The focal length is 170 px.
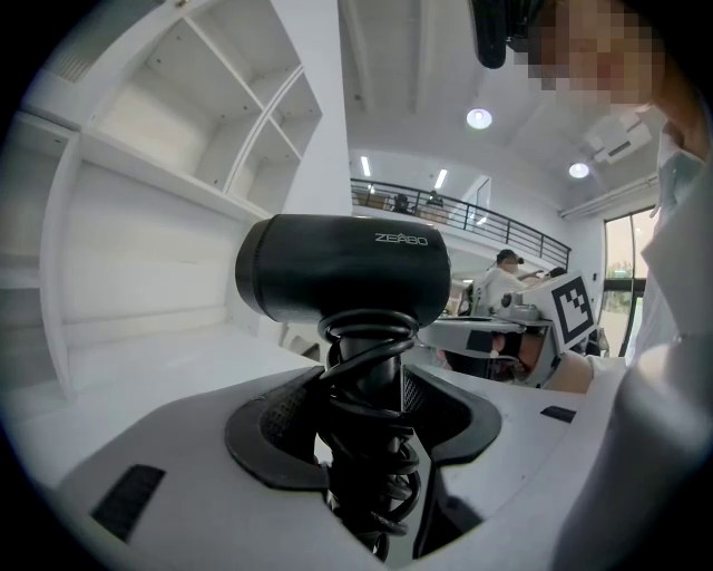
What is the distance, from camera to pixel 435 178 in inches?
155.51

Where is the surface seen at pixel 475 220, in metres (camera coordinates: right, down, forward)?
(2.985, -1.665, 3.721)

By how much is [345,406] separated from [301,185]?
1307 millimetres

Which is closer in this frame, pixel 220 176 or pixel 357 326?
pixel 357 326

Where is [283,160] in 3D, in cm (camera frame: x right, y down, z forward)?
(-35.1, -57.5, 63.6)

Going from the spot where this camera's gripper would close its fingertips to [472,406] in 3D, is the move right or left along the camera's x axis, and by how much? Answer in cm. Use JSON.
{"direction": "right", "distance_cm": 3.8}

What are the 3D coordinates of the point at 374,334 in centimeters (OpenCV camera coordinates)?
(0.9, 2.8, 9.4)

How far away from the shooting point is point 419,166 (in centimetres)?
387.4

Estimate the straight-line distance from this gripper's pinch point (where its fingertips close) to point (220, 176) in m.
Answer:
0.626

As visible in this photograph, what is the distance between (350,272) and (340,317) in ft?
0.085

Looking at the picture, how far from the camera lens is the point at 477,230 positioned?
3.722 meters

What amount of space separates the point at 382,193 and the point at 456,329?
15.545 ft

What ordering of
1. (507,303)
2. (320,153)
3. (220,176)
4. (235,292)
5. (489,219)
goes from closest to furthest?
1. (507,303)
2. (220,176)
3. (235,292)
4. (320,153)
5. (489,219)

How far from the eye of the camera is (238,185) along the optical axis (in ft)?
2.012

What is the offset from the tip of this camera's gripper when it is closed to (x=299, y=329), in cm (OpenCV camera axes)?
(-50.4, 31.6, 120.4)

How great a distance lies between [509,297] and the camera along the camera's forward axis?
6.36 inches

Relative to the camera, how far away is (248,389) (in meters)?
0.064

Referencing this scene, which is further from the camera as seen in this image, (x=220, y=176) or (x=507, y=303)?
(x=220, y=176)

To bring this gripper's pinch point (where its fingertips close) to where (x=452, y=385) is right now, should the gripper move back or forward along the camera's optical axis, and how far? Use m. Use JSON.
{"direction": "back", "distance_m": 0.038}

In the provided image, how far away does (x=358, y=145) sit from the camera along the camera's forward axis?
3.841 metres

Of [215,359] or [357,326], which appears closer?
[357,326]

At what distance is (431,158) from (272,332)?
16.858ft

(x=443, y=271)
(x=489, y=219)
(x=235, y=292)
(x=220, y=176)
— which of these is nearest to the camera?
(x=443, y=271)

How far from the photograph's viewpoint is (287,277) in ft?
0.298

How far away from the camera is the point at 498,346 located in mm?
127

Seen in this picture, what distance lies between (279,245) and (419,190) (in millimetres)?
4850

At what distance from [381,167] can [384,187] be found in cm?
63.6
